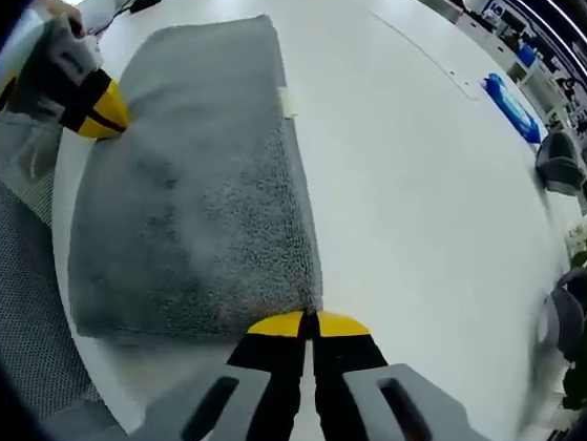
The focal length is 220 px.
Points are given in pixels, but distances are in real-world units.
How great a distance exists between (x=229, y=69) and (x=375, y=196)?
17.0 cm

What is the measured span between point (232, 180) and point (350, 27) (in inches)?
12.59

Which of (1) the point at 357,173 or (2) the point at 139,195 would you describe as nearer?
(2) the point at 139,195

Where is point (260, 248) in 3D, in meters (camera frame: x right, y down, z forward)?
(-0.019, 0.016, 0.126)

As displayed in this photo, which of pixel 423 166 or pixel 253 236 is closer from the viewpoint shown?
pixel 253 236

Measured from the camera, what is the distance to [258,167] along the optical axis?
0.139m

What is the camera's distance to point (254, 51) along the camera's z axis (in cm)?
17.6

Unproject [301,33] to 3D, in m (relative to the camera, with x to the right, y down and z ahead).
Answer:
(0.008, -0.249, 0.217)

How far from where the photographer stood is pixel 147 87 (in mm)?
149

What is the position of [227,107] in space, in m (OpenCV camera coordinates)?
(-0.052, -0.087, 0.151)

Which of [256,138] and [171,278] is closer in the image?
[171,278]

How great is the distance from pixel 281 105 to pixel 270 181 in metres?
0.071

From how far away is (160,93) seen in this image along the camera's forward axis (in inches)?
5.81

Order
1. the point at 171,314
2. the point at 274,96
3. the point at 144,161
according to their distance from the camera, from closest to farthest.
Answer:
the point at 171,314 < the point at 144,161 < the point at 274,96

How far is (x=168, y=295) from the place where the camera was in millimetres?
113

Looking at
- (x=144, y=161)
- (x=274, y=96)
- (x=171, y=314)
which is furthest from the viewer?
(x=274, y=96)

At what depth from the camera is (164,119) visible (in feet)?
0.469

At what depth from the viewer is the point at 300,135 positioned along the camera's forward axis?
6.39 inches

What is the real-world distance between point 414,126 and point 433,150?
31mm

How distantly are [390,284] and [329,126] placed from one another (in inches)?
5.10

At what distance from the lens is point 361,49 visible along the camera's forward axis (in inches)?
8.58

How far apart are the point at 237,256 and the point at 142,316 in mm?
76

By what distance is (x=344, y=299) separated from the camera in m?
0.131
